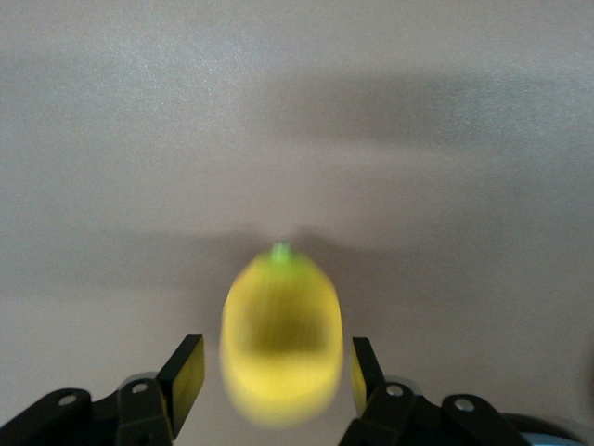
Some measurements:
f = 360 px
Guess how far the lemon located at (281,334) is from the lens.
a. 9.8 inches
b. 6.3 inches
b
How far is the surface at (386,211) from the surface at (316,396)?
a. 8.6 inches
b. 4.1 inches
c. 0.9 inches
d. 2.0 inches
b
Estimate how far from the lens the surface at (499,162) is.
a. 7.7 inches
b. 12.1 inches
a
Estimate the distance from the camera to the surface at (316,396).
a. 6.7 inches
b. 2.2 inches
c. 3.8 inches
a
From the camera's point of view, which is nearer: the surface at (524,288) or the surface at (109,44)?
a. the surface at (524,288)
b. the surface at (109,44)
b
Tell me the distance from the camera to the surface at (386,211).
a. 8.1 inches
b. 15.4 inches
a
